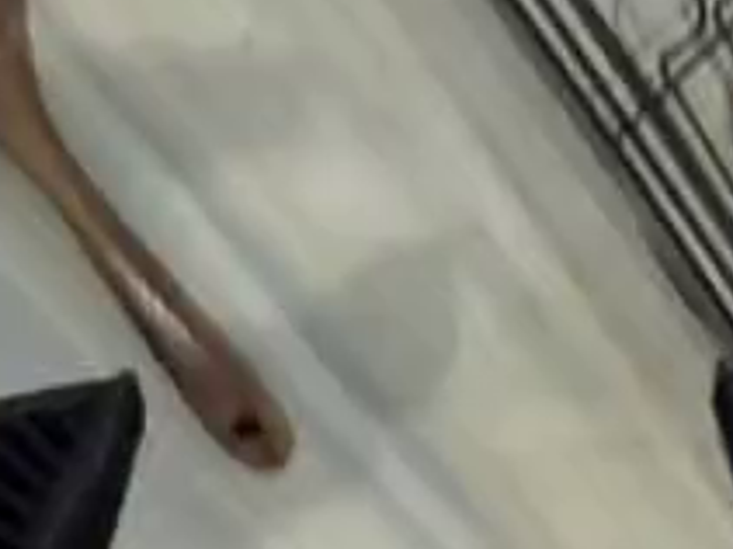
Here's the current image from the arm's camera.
**What's the depth of the spot at (689, 217) in this frame? Roughly is fine. Write numbers in words.**
forty-six centimetres

**the spot at (651, 133) further than 70 centimetres from cam**
no

**Depth of the spot at (453, 95) from the viewer? Roughly is fine. Write numbers in words.**
forty-two centimetres

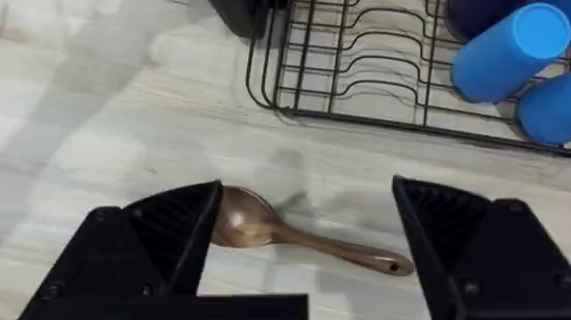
**What's the depth of the spot at (471, 121) in this frame? Roughly is fine. Write numbers in words.**
forty-three centimetres

**the spot at (298, 277) further than 80 centimetres from cam**
no

**Depth of the spot at (265, 225) from the viewer? Roughly is fine. Write numbers in words.**
forty-two centimetres

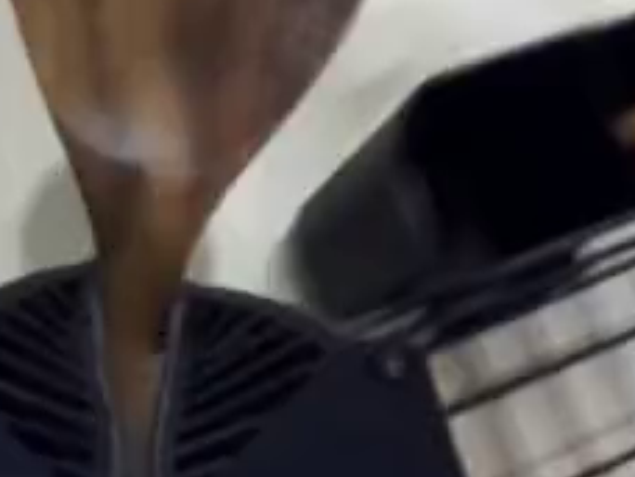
**What's the depth of the spot at (630, 467) in this frame? Roughly is fine. Write numbers in words.**
forty-three centimetres

**the spot at (533, 57) further than 70 centimetres from cam**
no

**Depth of the spot at (32, 140) from the viewer? Roughly is fine. Write numbers in words.**
thirty-seven centimetres

